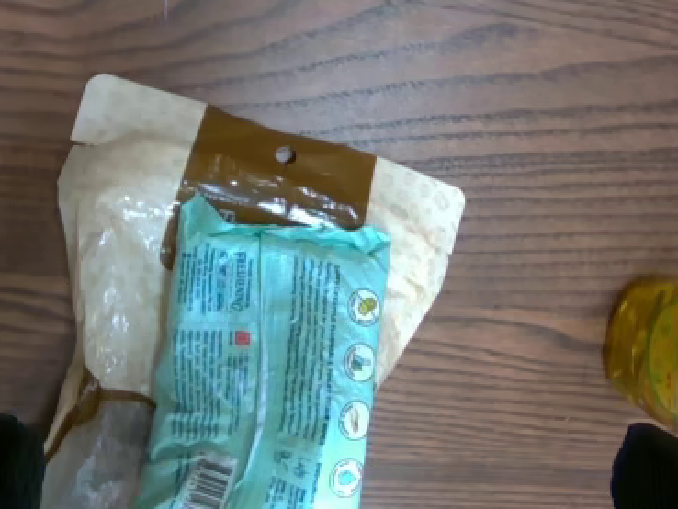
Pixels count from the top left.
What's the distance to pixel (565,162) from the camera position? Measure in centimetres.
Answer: 25.9 centimeters
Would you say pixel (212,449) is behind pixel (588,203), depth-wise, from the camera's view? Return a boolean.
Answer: False
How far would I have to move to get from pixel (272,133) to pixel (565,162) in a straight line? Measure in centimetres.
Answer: 12.7 centimeters
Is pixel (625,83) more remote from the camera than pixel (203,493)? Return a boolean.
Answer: True
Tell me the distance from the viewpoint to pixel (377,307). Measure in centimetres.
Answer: 21.2 centimeters
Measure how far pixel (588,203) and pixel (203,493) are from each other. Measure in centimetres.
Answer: 19.7 centimeters
